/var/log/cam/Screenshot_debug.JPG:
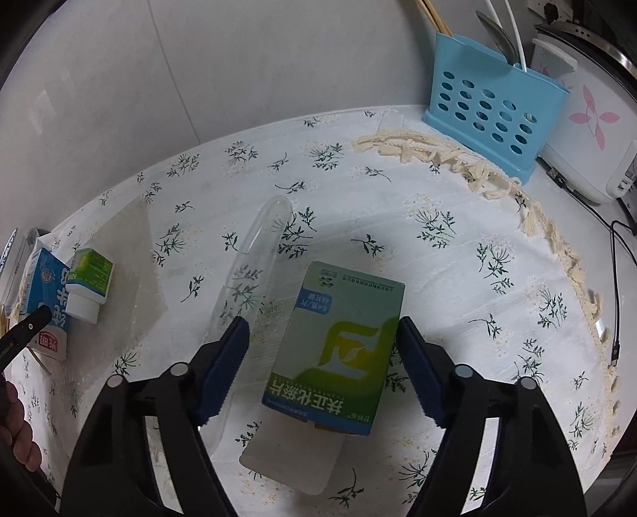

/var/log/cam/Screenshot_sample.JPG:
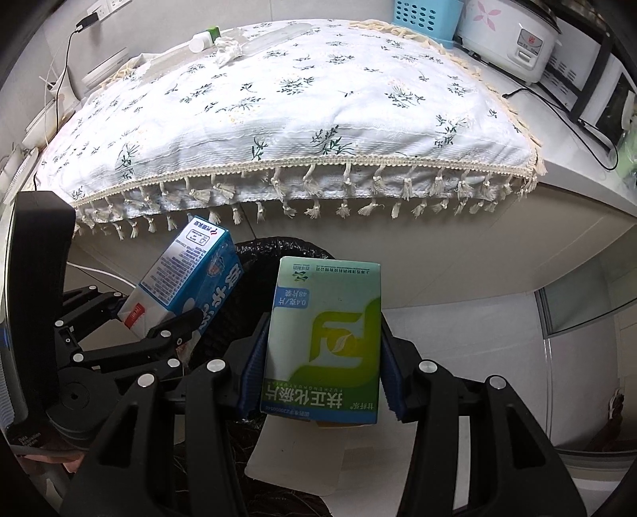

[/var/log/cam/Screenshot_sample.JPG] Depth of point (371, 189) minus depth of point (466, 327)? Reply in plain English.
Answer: I'd say -700 mm.
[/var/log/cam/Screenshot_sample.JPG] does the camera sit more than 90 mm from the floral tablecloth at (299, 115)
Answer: Yes
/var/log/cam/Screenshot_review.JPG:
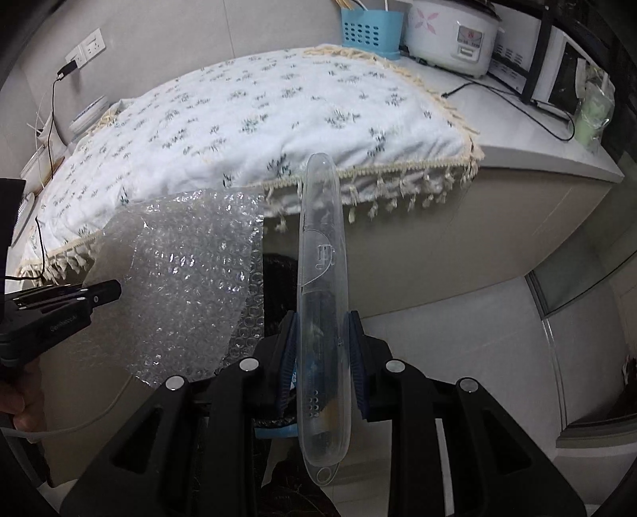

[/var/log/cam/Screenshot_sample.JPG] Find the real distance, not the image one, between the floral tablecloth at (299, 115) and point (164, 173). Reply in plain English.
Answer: I get 136 mm.
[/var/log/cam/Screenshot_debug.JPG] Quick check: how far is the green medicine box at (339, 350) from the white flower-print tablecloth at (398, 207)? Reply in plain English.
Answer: About 138 mm.
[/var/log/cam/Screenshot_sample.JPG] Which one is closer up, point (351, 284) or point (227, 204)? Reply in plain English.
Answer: The nearer one is point (351, 284).
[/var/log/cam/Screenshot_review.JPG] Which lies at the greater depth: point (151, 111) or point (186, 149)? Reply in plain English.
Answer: Point (151, 111), by depth.
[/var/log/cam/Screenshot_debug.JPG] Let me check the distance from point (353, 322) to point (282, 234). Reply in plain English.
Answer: Roughly 106 mm.
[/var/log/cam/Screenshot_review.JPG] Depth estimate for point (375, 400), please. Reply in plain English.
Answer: Depth: 67 mm.
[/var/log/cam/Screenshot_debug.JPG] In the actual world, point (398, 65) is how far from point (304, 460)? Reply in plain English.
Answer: Just about 408 mm.
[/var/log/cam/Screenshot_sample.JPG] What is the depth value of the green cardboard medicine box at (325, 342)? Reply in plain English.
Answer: About 96 mm from the camera.
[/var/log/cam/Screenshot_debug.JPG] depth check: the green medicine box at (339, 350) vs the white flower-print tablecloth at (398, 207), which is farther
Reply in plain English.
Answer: It's the white flower-print tablecloth.
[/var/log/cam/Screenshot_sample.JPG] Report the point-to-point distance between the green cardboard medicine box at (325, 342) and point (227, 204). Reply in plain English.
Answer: Straight line: 213 mm.
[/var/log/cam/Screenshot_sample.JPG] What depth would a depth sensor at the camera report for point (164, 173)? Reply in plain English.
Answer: Estimated at 185 mm.
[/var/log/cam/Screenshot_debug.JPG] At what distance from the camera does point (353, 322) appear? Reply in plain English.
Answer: Estimated at 105 mm.
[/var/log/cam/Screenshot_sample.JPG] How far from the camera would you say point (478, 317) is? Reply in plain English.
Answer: Point (478, 317) sits about 941 mm away.
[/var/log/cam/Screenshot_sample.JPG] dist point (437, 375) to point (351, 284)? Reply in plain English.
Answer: Roughly 55 mm.
